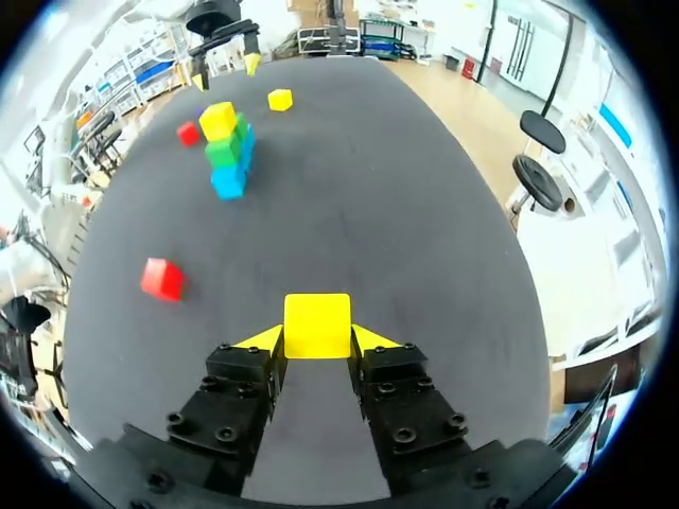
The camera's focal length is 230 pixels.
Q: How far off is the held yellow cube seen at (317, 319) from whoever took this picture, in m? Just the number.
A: 0.104
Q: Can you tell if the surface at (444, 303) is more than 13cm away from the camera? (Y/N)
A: Y
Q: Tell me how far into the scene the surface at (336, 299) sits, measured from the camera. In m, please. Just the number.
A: 0.109
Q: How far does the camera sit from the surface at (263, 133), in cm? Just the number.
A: 30.5
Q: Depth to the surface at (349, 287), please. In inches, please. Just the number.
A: 7.5
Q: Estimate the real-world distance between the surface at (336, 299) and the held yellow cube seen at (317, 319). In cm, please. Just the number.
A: 1.4
